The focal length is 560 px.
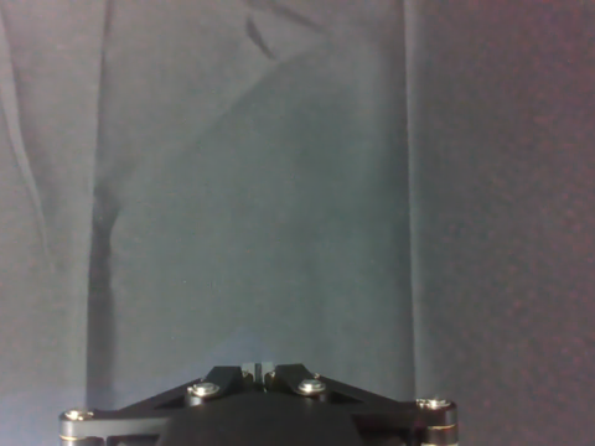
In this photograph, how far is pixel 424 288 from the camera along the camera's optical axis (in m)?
0.380

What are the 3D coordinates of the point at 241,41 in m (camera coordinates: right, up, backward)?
(-0.039, 0.124, -0.381)

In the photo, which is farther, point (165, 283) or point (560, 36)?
point (560, 36)

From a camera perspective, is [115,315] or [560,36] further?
[560,36]

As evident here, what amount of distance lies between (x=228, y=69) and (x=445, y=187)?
0.551ft

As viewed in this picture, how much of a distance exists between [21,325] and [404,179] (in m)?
0.268

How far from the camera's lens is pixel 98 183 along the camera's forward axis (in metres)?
0.362

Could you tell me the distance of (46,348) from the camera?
1.147 ft

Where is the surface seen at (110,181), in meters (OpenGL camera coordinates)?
(-0.123, 0.027, -0.363)

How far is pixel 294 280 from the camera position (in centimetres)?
37.0

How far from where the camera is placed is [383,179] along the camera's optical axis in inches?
15.09

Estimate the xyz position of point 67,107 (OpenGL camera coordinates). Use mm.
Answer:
(-152, 77, -364)

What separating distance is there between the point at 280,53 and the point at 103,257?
0.594 ft

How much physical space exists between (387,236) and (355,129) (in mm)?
76

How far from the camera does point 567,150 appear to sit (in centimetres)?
39.9

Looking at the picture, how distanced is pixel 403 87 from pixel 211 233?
0.166 m

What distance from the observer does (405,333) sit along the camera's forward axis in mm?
375

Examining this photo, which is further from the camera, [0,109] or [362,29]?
[362,29]

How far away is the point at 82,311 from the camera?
0.354 meters

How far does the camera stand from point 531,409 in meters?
0.380

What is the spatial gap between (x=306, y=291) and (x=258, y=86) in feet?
0.469
